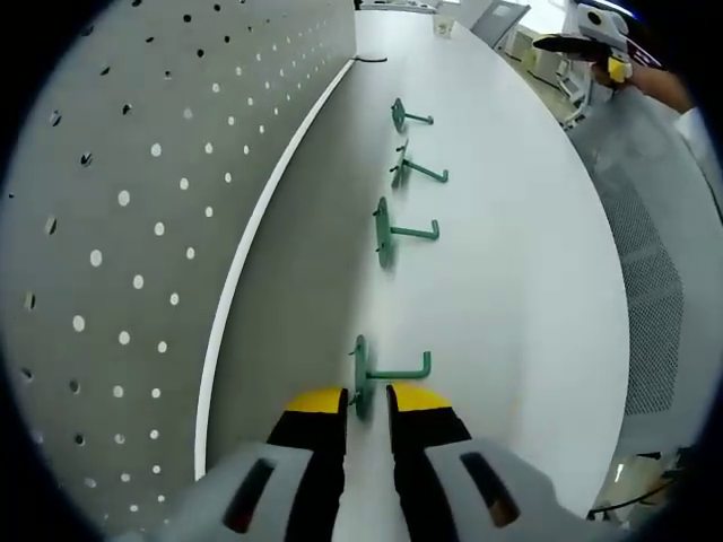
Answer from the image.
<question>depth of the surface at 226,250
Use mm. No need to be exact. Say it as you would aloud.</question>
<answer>one hundred thirty-five millimetres</answer>
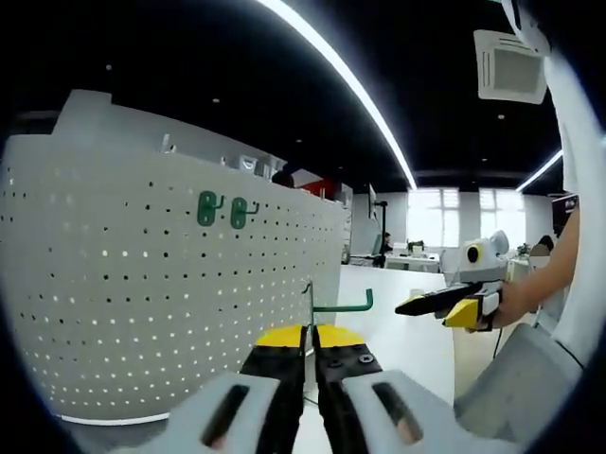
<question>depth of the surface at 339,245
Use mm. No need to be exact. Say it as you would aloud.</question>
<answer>five hundred sixteen millimetres</answer>
